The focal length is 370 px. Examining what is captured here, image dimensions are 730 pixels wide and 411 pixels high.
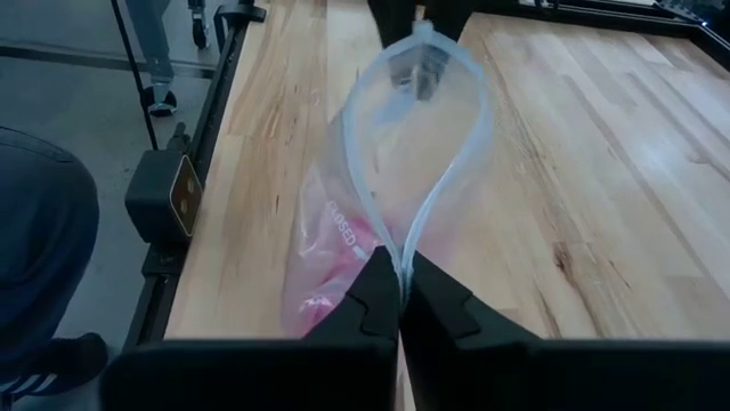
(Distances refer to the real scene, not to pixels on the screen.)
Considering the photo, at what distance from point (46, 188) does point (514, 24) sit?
675mm

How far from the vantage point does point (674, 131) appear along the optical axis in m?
0.443

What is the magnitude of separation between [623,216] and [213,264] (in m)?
0.350

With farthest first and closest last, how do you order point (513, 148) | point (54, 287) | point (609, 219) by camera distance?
point (54, 287)
point (513, 148)
point (609, 219)

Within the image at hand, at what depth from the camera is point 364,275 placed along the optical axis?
8.4 cm

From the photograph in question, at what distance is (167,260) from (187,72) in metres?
1.591

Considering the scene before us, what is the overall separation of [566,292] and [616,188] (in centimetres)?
15.1

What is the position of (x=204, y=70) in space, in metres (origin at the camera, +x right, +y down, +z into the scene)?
(-0.689, -0.585, 1.600)

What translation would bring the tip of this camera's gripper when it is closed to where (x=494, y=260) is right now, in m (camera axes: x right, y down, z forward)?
(0.089, 0.024, 0.176)

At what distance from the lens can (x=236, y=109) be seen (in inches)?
13.99

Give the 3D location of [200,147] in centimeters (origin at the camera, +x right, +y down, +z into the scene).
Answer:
(-14.0, -4.9, 31.7)

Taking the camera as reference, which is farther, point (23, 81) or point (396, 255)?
point (23, 81)

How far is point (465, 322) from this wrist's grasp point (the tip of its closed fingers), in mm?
46

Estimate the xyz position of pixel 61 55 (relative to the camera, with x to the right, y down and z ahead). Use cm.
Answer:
(-126.0, -62.4, 153.3)

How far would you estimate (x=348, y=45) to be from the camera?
1.522ft

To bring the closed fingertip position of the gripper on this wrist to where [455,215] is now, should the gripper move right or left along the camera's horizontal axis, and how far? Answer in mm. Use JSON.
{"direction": "right", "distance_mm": 65}

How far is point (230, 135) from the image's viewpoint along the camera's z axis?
33.1cm

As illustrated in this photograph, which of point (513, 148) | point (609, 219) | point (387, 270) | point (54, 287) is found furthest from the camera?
point (54, 287)

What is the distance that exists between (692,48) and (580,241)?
55.8cm

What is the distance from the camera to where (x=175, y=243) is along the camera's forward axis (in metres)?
0.243

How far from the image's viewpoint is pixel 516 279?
278 mm

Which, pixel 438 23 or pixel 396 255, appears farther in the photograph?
pixel 438 23

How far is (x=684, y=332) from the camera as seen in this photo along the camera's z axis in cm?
26.9

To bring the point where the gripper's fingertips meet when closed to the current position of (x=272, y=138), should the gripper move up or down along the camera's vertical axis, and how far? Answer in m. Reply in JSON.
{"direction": "up", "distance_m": 0.079}

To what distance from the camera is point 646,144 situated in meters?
0.417

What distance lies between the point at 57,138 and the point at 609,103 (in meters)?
1.567

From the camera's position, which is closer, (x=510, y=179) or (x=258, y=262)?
(x=258, y=262)
